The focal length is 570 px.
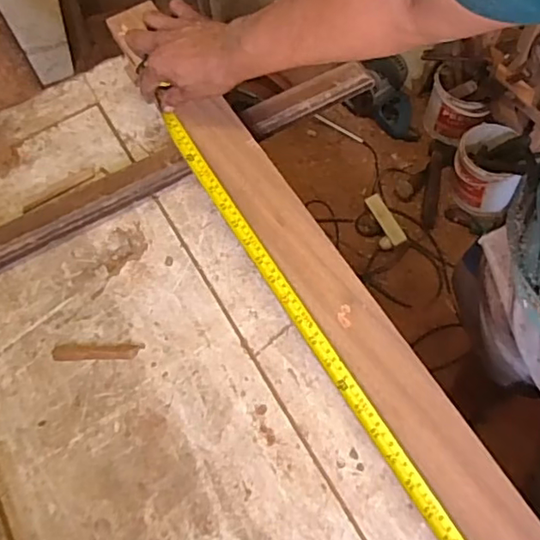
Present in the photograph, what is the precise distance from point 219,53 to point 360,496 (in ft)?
1.511

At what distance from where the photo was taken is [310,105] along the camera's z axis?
709 millimetres

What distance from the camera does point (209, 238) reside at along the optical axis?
0.697 meters

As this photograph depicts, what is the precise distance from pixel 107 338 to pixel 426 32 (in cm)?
47.2

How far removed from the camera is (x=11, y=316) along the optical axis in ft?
2.274

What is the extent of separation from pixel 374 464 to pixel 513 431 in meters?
0.844

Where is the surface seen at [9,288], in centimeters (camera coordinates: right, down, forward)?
(-29.1, 1.3, 70.4)

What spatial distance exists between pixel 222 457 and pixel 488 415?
88.6 cm

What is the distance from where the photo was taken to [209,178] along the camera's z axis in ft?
2.120

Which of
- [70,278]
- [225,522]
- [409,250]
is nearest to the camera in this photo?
[225,522]

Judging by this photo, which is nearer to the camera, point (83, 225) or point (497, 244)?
point (497, 244)

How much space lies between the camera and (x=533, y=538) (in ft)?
1.640

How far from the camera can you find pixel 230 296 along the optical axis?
670 millimetres

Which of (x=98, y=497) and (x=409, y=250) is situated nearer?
(x=98, y=497)

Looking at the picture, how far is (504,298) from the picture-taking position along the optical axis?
629 mm

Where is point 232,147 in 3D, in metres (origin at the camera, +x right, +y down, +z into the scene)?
(-0.042, -0.147, 0.657)

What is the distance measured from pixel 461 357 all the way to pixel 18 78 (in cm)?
106.5

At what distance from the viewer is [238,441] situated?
62.0cm

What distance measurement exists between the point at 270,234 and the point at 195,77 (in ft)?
0.606

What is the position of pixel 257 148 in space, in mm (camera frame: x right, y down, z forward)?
(-13, -144, 651)

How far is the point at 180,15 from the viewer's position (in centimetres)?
60.8

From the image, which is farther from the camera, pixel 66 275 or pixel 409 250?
pixel 409 250

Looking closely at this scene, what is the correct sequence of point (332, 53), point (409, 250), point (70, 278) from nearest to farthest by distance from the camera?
point (332, 53), point (70, 278), point (409, 250)
